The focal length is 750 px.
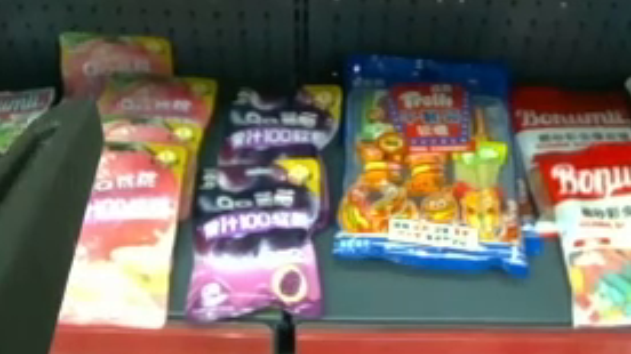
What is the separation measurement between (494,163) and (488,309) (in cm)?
13.8

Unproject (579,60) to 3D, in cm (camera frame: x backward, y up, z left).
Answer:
(-76.7, 12.2, -27.9)

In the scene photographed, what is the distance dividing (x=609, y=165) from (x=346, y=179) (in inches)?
9.28

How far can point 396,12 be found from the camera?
0.724 metres

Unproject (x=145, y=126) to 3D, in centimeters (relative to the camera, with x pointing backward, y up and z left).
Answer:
(-70.5, 4.7, 15.7)

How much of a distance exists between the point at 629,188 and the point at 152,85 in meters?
0.467

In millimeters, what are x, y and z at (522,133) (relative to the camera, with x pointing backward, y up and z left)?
(-710, 41, -202)

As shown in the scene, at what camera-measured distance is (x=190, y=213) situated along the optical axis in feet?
2.210

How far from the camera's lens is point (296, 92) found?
749mm

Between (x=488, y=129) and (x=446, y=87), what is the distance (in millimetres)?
61

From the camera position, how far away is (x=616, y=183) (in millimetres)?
644

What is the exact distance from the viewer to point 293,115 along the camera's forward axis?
2.384ft

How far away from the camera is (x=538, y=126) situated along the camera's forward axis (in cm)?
71.7

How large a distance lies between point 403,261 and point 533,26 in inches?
11.32

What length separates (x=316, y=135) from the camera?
707 millimetres

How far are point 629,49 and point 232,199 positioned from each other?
0.435 m

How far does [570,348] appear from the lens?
1.990 ft

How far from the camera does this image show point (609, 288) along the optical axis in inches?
24.15
